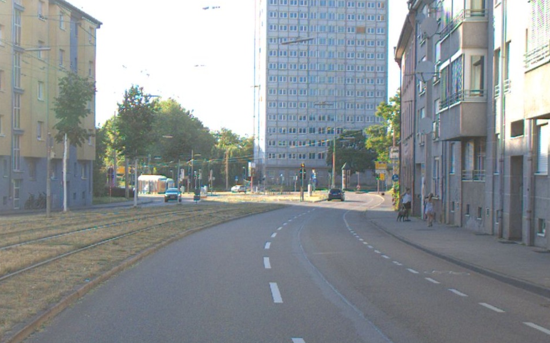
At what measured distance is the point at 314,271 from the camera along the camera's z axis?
1805cm

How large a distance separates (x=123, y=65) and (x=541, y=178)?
16055mm

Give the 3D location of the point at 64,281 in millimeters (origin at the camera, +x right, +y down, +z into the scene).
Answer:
(-3023, 1505, 13330)

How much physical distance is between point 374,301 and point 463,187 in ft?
88.7

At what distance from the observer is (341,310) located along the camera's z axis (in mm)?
11982

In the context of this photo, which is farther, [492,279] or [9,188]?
[9,188]

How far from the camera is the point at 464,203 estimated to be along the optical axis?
129 feet

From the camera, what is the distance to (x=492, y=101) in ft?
108

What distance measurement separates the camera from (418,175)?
56857 mm

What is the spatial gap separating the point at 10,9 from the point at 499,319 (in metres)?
55.1

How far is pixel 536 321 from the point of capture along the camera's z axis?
38.0ft

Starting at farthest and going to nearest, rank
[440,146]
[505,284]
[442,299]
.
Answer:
[440,146] > [505,284] > [442,299]

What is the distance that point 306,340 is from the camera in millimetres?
9553

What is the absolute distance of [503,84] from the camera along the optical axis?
1217 inches

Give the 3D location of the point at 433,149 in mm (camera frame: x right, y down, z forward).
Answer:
(8009, -1037, 48310)

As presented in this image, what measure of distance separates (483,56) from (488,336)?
81.7ft

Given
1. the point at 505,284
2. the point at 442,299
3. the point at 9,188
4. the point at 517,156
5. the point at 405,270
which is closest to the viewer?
the point at 442,299

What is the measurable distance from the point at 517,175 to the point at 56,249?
16553 mm

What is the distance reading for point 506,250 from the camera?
2399 centimetres

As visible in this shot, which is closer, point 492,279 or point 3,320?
point 3,320

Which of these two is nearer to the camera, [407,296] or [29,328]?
[29,328]

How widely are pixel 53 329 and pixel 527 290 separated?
347 inches

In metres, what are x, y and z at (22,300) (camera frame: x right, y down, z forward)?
(-2.98, 1.46, 10.92)
